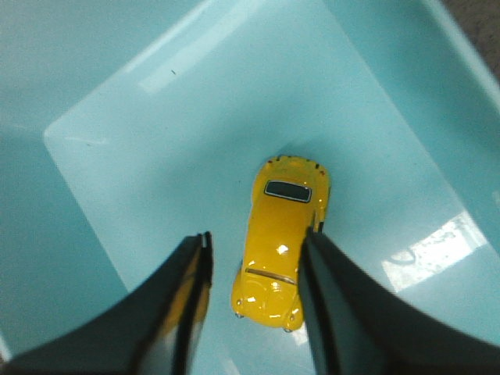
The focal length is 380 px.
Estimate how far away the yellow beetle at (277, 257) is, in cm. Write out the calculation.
True span ≈ 10.0 cm
Edges: (264, 324), (298, 157)
Span in pixels = √((298 - 264)² + (324 - 157)²) = 170 px
Distance = focal length × true span / span in pixels = 380 × 10.0 / 170 = 22.4 cm
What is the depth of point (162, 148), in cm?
26.4
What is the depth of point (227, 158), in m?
0.253
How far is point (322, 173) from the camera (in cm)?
22.5
